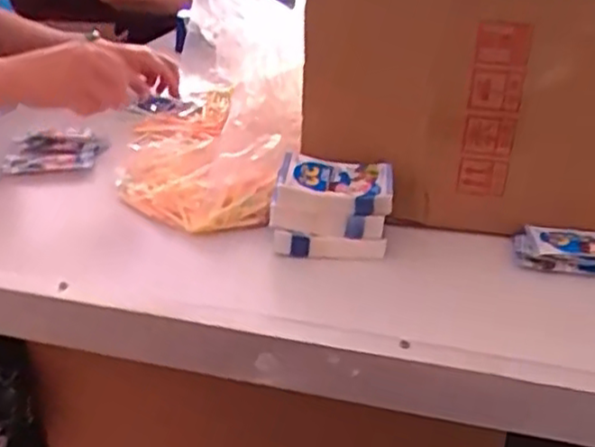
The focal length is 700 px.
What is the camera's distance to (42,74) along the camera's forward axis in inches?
29.08

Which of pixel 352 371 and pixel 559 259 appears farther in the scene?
pixel 559 259

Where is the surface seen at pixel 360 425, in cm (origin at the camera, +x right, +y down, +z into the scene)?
(5.1, 16.6, 57.4)

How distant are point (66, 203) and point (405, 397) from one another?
42.6cm

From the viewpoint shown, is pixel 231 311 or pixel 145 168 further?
pixel 145 168

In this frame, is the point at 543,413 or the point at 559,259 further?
the point at 559,259

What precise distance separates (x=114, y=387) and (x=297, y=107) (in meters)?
0.317

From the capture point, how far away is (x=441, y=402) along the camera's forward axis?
1.753 ft

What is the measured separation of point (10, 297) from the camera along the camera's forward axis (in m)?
0.596

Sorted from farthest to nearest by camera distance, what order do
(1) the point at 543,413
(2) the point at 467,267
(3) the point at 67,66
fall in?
(3) the point at 67,66
(2) the point at 467,267
(1) the point at 543,413

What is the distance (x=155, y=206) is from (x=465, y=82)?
0.323 m

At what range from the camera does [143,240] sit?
0.701 metres

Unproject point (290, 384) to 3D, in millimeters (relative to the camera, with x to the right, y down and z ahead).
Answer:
(-5, 129, 564)

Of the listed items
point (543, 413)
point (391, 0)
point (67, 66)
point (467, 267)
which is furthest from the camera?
point (67, 66)

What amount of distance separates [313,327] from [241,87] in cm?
23.7

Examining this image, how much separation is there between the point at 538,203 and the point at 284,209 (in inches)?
12.44

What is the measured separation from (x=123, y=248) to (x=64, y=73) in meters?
0.198

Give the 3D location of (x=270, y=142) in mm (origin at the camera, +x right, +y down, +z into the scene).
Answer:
(-26, -78, 675)

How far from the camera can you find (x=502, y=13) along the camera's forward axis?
566mm

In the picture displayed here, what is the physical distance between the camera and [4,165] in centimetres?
79.8

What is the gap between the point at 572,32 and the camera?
59.0cm

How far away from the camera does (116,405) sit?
0.666 meters

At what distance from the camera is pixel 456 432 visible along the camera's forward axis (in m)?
0.547
